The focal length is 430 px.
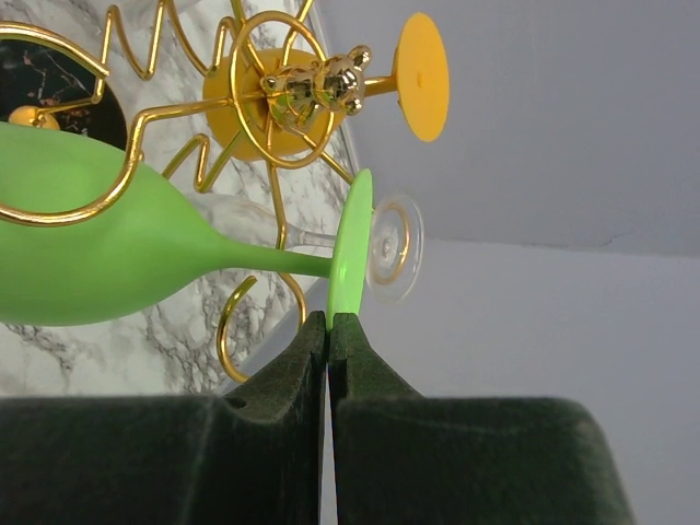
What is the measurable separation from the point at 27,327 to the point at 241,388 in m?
0.39

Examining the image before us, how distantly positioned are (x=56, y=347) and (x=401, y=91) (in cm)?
37.3

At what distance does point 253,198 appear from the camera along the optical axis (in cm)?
56.6

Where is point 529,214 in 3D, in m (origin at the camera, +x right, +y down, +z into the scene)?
(0.275, -0.077, 0.663)

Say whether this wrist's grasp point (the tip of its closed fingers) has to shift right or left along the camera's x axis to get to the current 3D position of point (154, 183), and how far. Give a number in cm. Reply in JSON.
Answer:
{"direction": "left", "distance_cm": 6.7}

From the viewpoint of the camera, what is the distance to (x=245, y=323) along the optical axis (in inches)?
22.73

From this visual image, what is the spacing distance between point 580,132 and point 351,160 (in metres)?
0.35

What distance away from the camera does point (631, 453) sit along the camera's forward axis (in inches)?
15.87

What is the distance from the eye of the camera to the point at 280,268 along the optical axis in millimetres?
168

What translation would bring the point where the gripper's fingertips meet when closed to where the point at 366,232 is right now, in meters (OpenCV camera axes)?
(0.013, -0.031, 0.019)

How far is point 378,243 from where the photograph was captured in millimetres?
254

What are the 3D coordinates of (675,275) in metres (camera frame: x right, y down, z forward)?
(0.426, 0.014, 0.560)

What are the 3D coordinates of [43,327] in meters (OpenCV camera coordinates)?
(-0.275, 0.056, 0.379)

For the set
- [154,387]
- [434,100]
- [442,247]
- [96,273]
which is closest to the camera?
[96,273]

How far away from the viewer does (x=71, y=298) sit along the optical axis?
0.490ft

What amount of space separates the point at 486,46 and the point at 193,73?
0.37 meters

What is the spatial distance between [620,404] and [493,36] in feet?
1.50

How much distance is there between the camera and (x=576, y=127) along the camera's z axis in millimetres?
557

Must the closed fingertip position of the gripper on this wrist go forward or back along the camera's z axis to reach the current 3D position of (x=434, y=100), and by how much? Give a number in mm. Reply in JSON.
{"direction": "forward", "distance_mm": 135}

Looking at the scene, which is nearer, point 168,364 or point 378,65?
point 168,364

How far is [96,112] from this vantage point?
14.82 inches

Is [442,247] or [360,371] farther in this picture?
[442,247]

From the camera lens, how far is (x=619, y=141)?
0.54 meters

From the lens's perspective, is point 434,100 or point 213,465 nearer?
point 213,465

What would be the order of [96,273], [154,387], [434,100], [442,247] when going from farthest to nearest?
[442,247] → [154,387] → [434,100] → [96,273]

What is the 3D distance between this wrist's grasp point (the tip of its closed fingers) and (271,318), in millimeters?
484

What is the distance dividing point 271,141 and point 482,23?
47.1 cm
